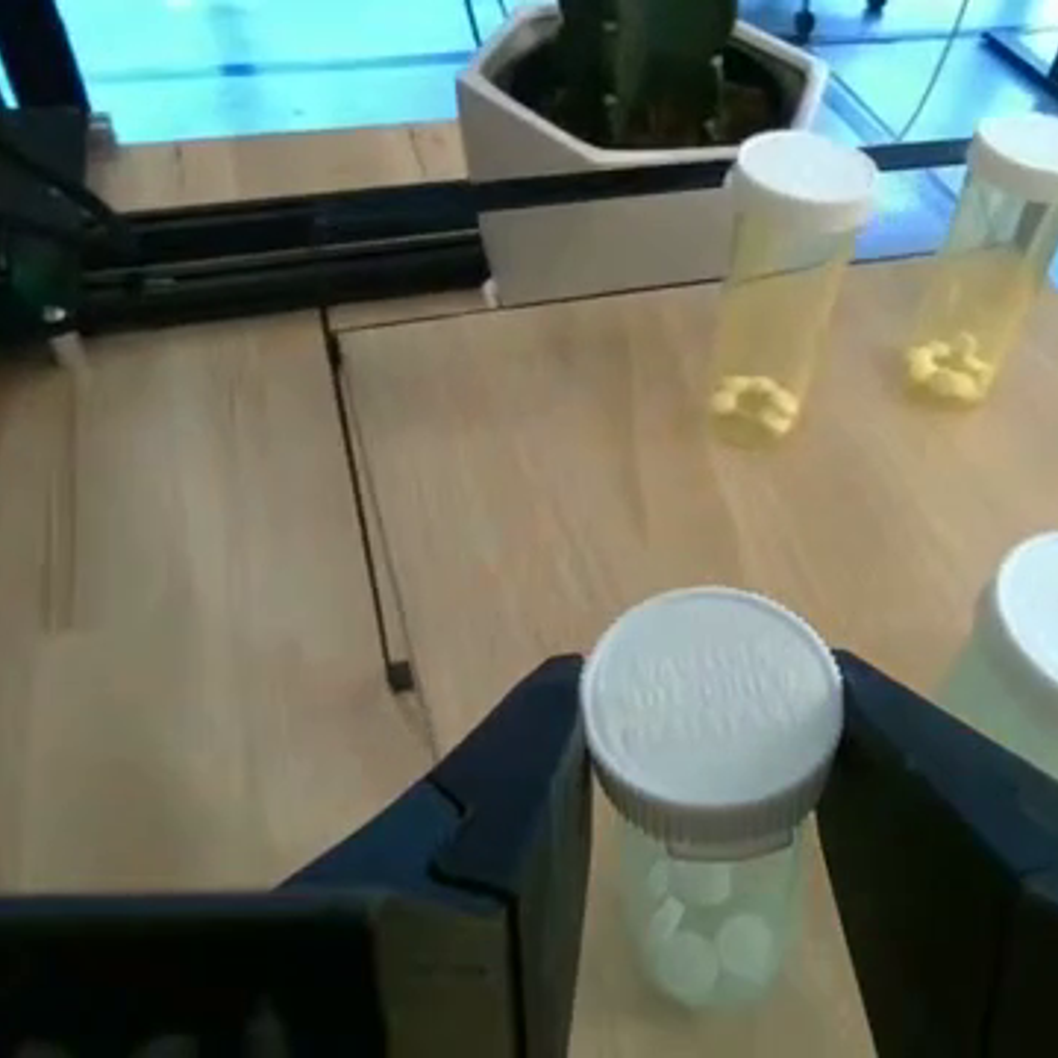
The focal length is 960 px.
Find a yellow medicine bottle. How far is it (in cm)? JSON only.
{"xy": [1038, 157], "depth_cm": 18.5}
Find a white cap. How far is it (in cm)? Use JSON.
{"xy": [709, 689], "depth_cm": 9.1}
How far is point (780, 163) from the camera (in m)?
0.176
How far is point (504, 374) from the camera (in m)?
0.220
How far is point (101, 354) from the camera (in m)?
0.433
